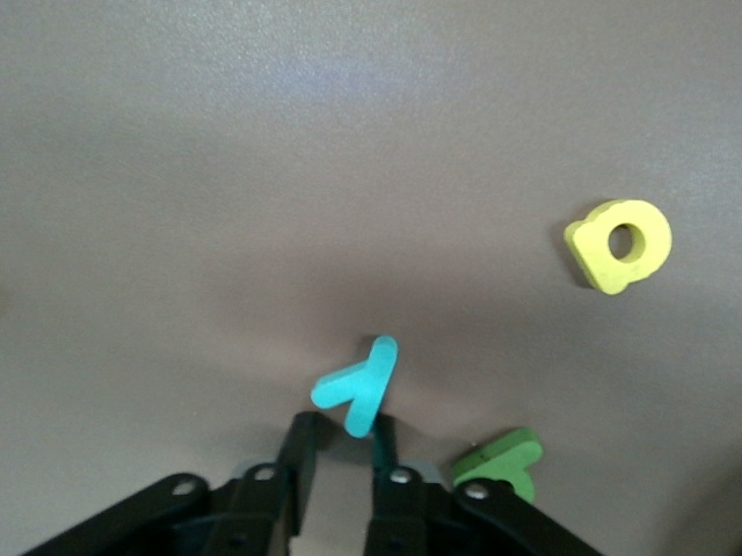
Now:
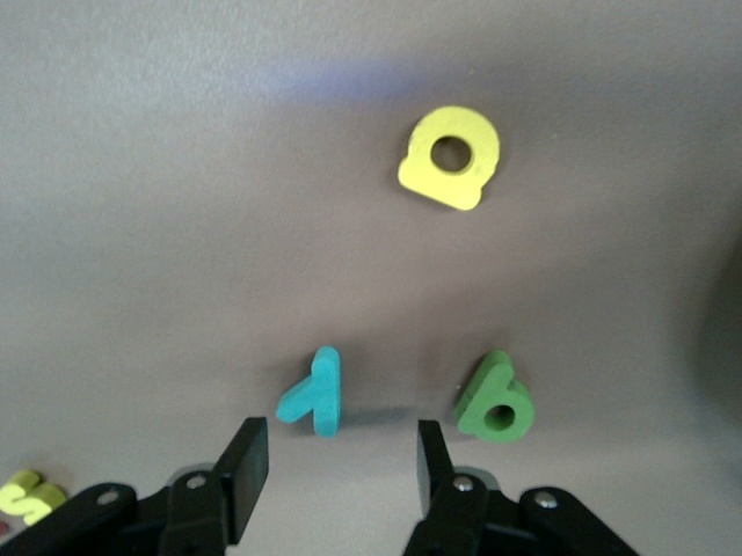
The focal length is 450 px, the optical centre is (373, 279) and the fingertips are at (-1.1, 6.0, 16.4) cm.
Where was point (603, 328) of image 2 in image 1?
[626, 462]
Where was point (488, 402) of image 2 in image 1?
[499, 472]
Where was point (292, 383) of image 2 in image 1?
[343, 364]
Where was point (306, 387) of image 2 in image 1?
[357, 372]
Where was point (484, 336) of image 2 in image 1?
[528, 409]
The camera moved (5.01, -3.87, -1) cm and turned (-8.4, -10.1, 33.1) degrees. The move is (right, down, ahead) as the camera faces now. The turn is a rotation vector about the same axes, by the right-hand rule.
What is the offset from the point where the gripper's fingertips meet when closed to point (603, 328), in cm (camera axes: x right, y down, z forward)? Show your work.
In image 1: (626, 462)
Lens distortion: small
Corrected for the turn = (626, 462) rotated by (8.4, 10.1, -33.1) degrees = (782, 205)
Disparity in x = 782 − 603 = 179 px
Pixels from centre = 782 − 373 = 409 px
Depth = (focal length × move right − pixels from centre × move ahead) / disparity = (450 × 5.01 − 409 × (-1)) / 179 = (2254.5 − (-409)) / 179 = 2663.5 / 179 = 14.9 cm
Right of the camera = (x − centre x) × depth / focal length = (603 − 373) × 14.9 / 450 = 7.6 cm
Down from the camera = (y − centre y) × depth / focal length = (328 − 279) × 14.9 / 450 = 1.6 cm
From the fingertips = (right, down, depth) − fingertips = (7.6, 1.6, 14.9) − (-1.1, 6.0, 16.4) = (8.7, -4.4, -1.5) cm
Is that point where the fingertips would close? no
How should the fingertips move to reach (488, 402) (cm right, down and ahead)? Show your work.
In image 1: (499, 472)
Lens distortion: small
Corrected for the turn = (499, 472) rotated by (8.4, 10.1, -33.1) degrees = (652, 289)
Disparity in x = 652 − 488 = 164 px
Pixels from centre = 652 − 373 = 279 px
Depth = (focal length × move right − pixels from centre × move ahead) / disparity = (450 × 5.01 − 279 × (-1)) / 164 = (2254.5 − (-279)) / 164 = 2533.5 / 164 = 15.4 cm
Right of the camera = (x − centre x) × depth / focal length = (488 − 373) × 15.4 / 450 = 3.9 cm
Down from the camera = (y − centre y) × depth / focal length = (402 − 279) × 15.4 / 450 = 4.2 cm
From the fingertips = (right, down, depth) − fingertips = (3.9, 4.2, 15.4) − (-1.1, 6.0, 16.4) = (5.0, -1.8, -1.0) cm
Is that point where the fingertips would close? no
